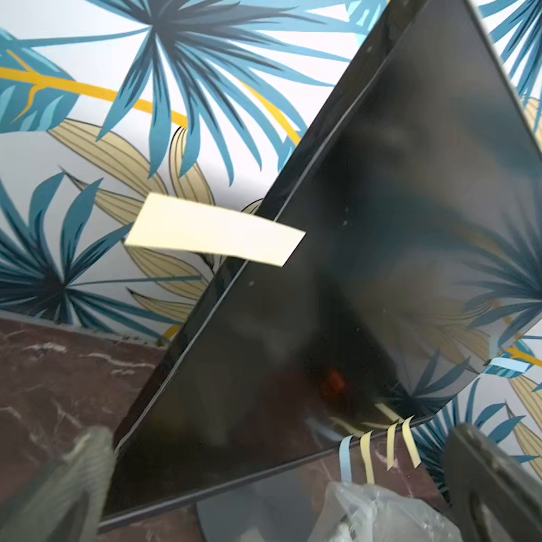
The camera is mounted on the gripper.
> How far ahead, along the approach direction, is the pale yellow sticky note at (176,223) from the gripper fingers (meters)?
About 0.042 m.
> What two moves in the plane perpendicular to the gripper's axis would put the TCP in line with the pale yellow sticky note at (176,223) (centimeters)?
You'd move 3.3 cm to the left and 4.1 cm up.
